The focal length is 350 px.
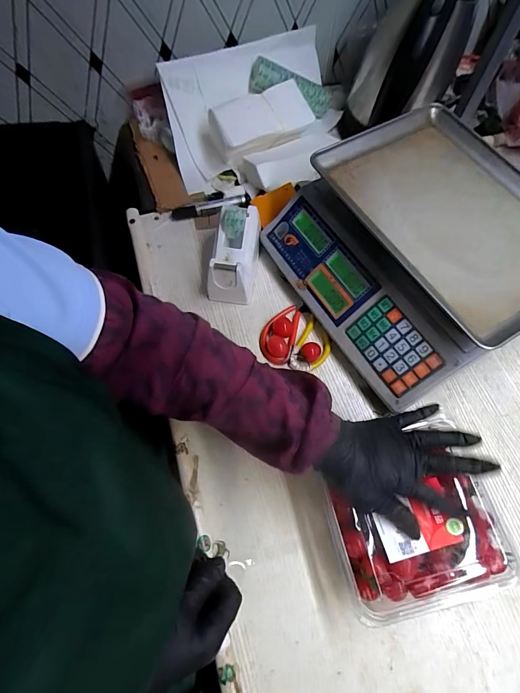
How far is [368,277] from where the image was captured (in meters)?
0.450

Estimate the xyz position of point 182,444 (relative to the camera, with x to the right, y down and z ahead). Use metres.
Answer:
(-0.093, 0.123, 0.419)

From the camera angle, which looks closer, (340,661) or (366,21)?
(340,661)

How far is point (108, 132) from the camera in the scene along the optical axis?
2.519 feet

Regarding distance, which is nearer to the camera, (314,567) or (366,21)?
(314,567)

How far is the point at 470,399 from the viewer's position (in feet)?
1.487

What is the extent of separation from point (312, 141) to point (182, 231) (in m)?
0.288

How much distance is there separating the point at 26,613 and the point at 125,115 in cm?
81.4

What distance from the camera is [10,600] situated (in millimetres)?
163

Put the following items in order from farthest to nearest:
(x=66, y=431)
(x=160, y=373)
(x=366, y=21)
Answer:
(x=366, y=21), (x=160, y=373), (x=66, y=431)

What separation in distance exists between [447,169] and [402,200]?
0.271ft

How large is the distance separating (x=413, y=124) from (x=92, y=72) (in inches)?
22.73

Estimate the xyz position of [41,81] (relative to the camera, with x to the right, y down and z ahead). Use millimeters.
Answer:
(-384, -461, 667)

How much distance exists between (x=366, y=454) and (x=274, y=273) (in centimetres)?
32.2

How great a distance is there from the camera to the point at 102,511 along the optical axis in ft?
0.716

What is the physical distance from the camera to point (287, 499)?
398 millimetres

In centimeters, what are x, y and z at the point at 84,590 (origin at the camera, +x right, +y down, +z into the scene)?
(-10.2, 14.4, 19.7)

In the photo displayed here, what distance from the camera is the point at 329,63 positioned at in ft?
2.378

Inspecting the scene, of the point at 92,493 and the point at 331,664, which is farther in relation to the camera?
the point at 331,664

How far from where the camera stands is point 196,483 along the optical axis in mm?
403

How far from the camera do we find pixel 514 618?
1.125 ft

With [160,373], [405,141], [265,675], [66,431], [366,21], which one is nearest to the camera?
[66,431]

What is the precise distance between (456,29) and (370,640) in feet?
2.648
